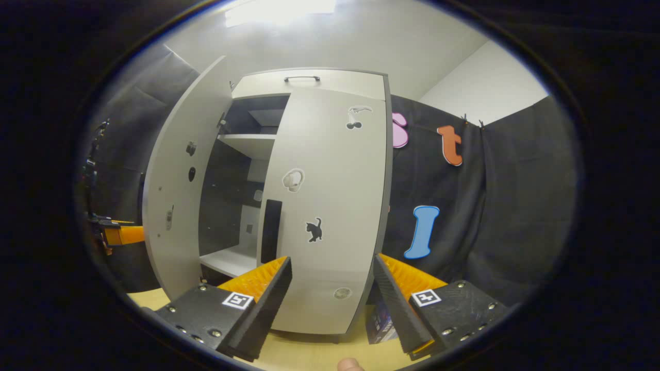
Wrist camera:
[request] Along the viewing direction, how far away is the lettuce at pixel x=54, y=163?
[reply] I can't find the lettuce in this picture.
